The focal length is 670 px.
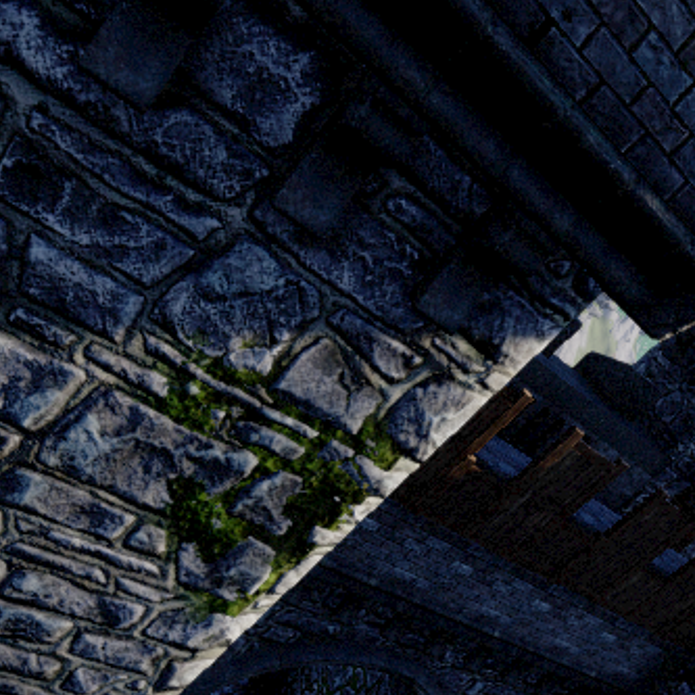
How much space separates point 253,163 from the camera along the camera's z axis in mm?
3544

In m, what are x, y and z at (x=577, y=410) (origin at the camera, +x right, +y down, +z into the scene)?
(4.76, 1.29, 13.16)

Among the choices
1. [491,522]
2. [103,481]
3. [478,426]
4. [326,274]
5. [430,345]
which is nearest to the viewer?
[326,274]

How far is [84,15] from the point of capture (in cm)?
314

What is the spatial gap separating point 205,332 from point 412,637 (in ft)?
30.1

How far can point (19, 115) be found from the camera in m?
3.35

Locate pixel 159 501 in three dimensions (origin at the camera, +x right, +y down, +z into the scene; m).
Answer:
(-1.23, 1.05, 4.74)

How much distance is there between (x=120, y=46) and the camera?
3.07m

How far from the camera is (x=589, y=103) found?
301 cm

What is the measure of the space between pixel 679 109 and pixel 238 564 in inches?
166

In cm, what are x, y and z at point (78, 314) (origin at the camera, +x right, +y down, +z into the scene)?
(-145, -18, 393)

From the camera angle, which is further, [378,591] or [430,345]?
[378,591]

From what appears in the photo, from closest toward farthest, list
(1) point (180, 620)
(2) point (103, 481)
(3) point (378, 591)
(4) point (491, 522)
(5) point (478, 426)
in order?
(2) point (103, 481), (1) point (180, 620), (5) point (478, 426), (4) point (491, 522), (3) point (378, 591)

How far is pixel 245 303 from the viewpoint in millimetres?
3976

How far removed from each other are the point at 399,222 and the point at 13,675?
4.68 meters

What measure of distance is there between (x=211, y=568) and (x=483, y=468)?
4.58m

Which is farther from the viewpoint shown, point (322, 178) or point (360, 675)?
point (360, 675)

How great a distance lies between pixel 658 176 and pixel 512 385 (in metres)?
9.54

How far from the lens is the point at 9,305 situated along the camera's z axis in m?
3.87

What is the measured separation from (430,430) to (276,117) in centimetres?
233

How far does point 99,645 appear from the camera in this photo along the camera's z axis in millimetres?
5481

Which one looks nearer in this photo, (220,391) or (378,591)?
(220,391)

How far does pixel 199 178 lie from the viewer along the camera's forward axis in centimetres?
357
